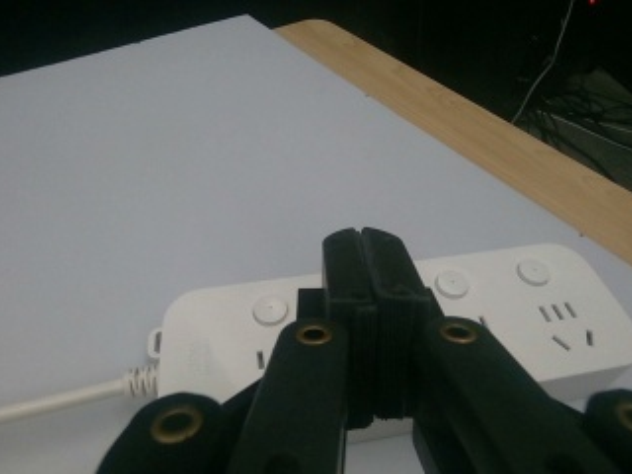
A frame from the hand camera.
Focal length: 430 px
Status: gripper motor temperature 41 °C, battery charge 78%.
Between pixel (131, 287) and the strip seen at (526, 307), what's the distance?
197 mm
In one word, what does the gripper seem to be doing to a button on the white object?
Pressing
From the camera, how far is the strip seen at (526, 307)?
192 mm
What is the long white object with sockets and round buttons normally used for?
Powering several electrical devices
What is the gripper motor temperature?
41 °C
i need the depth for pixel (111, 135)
317 mm
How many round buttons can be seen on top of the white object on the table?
Three
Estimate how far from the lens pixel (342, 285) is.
79 mm
